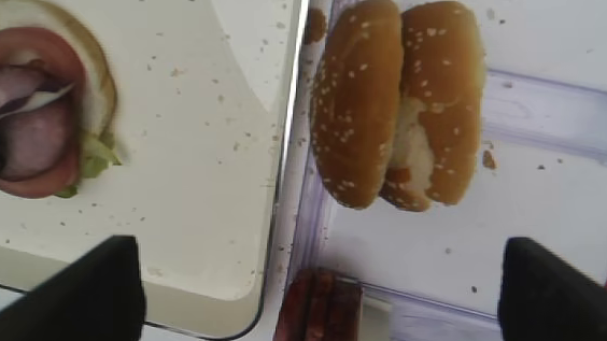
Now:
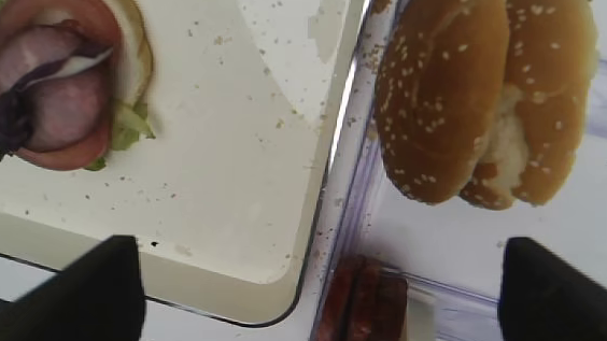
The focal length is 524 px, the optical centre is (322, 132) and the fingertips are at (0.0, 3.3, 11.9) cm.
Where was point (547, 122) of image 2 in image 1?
[446, 129]
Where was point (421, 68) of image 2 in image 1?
[335, 86]
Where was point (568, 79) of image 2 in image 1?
[461, 90]
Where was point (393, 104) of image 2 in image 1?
[317, 120]
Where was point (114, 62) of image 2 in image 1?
[78, 96]
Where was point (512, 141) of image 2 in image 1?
[421, 148]
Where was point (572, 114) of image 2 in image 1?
[467, 121]
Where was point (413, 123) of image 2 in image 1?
[332, 135]
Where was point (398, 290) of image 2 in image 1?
[351, 297]
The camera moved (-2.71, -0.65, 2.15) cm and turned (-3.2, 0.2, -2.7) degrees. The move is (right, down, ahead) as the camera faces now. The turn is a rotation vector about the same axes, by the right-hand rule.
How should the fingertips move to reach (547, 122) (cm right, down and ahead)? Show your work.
Same point in image 1: (446, 129)
Lens distortion: small
With the camera's turn undone = (446, 129) rotated by (3.2, -0.2, 2.7) degrees = (445, 106)
Shift in x = 445 - 547 = -102 px
Pixels from centre = 445 - 322 = 123 px
Depth = (focal length * move right - pixels from centre * move ahead) / shift = (524 * (-2.71) - 123 * 2.15) / (-102) = (-1420.04 - 264.45) / (-102) = -1684.49 / (-102) = 16.5 cm
Right of the camera = (x - centre x) * depth / focal length = (547 - 322) * 16.5 / 524 = 7.1 cm
Down from the camera = (y - centre y) * depth / focal length = (122 - 132) * 16.5 / 524 = -0.3 cm
Offset = (right, down, depth) - fingertips = (7.1, -0.3, 16.5) - (0.0, 3.3, 11.9) = (7.1, -3.6, 4.6) cm
Between the fingers? no
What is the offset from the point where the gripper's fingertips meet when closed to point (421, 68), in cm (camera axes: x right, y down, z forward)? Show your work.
Same point in image 1: (335, 86)
Lens distortion: small
With the camera's turn undone = (335, 86) rotated by (3.2, -0.2, 2.7) degrees = (336, 57)
Shift in x = 336 - 421 = -85 px
Pixels from centre = 336 - 322 = 14 px
Depth = (focal length * move right - pixels from centre * move ahead) / shift = (524 * (-2.71) - 14 * 2.15) / (-85) = (-1420.04 - 30.1) / (-85) = -1450.14 / (-85) = 17.1 cm
Right of the camera = (x - centre x) * depth / focal length = (421 - 322) * 17.1 / 524 = 3.2 cm
Down from the camera = (y - centre y) * depth / focal length = (68 - 132) * 17.1 / 524 = -2.1 cm
Offset = (right, down, depth) - fingertips = (3.2, -2.1, 17.1) - (0.0, 3.3, 11.9) = (3.2, -5.4, 5.2) cm
Between the fingers? no
